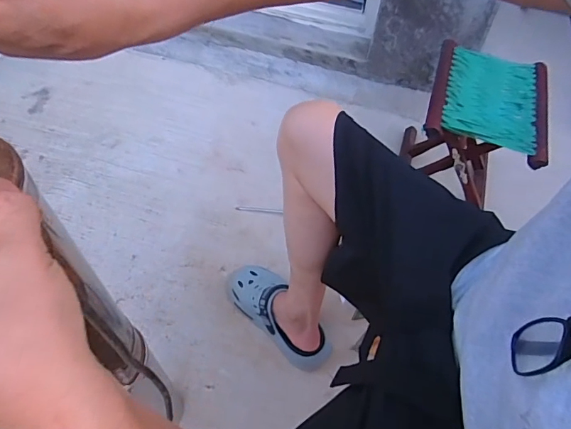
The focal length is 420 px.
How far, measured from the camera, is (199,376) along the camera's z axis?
803 mm

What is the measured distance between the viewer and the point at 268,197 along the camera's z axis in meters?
1.053

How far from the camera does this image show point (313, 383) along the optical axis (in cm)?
81.3

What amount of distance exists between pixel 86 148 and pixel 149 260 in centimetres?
37.3

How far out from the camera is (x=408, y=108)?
1.259 meters

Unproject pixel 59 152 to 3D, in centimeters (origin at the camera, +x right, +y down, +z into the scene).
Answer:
(-58.5, -16.1, 109.3)

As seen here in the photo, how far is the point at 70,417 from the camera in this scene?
0.554ft

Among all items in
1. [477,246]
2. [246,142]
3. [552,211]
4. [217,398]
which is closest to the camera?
[552,211]

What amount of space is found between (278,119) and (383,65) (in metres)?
0.340

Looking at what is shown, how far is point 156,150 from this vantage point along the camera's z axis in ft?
3.657

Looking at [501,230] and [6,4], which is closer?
[6,4]

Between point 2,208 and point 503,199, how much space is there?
130.8 cm

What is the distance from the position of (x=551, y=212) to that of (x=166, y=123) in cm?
104.7

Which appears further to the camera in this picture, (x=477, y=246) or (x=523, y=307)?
(x=477, y=246)

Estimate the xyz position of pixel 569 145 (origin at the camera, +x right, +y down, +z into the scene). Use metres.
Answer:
(0.834, -0.201, 1.238)

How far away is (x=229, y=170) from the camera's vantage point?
1.111 meters

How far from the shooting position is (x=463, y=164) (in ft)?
3.159

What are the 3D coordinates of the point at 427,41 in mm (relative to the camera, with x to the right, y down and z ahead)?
(382, -464, 1132)

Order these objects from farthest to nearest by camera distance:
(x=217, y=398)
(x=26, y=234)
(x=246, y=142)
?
(x=246, y=142) → (x=217, y=398) → (x=26, y=234)

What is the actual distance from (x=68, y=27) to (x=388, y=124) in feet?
3.736

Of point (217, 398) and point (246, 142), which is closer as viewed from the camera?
point (217, 398)

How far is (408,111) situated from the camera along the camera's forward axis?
1258mm

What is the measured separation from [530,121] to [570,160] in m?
0.500
